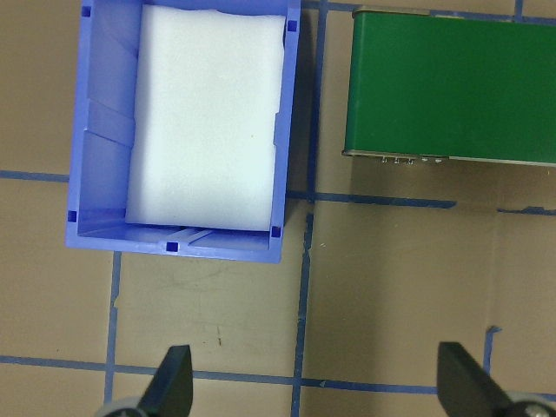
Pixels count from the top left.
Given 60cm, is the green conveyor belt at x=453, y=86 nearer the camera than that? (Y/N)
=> Y
